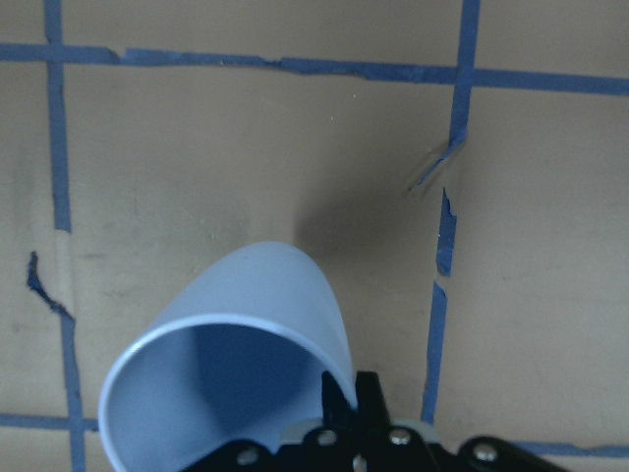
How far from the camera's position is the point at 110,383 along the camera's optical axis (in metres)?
0.138

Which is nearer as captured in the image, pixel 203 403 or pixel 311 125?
pixel 203 403

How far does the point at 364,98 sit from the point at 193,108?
9.9cm

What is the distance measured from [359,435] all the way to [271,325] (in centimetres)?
3.7

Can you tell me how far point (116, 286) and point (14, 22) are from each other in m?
0.163

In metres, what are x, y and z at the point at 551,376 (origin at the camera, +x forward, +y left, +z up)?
(0.295, -0.150, -0.093)

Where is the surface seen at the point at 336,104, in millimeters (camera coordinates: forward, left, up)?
(263, -9, 74)

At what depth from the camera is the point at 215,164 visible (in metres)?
0.270

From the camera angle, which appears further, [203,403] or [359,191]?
[359,191]

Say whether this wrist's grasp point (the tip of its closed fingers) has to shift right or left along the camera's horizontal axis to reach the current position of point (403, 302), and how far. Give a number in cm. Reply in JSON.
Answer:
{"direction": "right", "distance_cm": 4.1}

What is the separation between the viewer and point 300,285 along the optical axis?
6.81 inches

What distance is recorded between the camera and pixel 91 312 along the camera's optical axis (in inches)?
11.38

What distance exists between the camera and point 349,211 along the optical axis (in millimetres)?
275

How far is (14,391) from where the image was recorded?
0.300m

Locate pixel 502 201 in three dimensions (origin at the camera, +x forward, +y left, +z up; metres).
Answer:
(0.273, -0.110, 0.019)

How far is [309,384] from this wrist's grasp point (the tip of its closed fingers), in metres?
0.043

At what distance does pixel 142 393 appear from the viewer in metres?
0.158

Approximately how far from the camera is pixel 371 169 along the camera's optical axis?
27.0cm

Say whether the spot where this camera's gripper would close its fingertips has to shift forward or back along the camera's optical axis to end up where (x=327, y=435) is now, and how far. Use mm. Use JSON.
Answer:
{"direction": "back", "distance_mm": 46}

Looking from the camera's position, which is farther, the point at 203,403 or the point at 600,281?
the point at 600,281

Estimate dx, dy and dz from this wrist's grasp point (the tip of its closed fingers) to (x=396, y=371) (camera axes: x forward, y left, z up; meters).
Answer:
(0.135, -0.039, -0.030)

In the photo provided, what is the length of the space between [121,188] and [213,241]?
6.3 cm

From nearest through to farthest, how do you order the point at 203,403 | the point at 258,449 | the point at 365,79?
1. the point at 258,449
2. the point at 203,403
3. the point at 365,79

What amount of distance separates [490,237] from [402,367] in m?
0.100

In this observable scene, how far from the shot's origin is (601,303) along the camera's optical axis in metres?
0.285

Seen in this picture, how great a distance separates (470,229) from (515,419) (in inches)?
5.27

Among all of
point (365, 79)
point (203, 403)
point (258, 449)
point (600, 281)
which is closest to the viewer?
point (258, 449)
